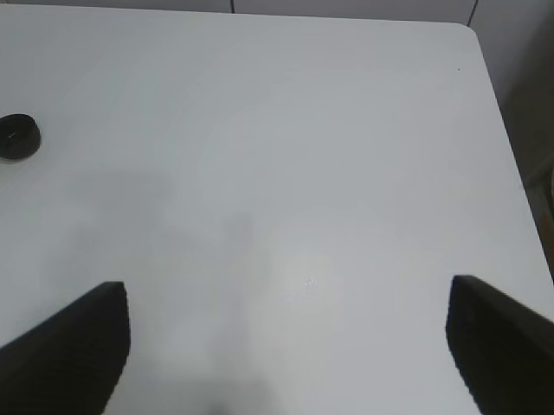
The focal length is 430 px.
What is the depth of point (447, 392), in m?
0.376
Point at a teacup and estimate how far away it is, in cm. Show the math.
Position in the image: (17, 137)
Opposite edges: (20, 114), (20, 160)
Apparent size = 160 - 114 = 46 px
True size ≈ 5.7 cm
Depth = focal length · true size / apparent size = 430 · 5.7 / 46 = 53.3 cm
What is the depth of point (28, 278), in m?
0.413
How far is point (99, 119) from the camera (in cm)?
55.0
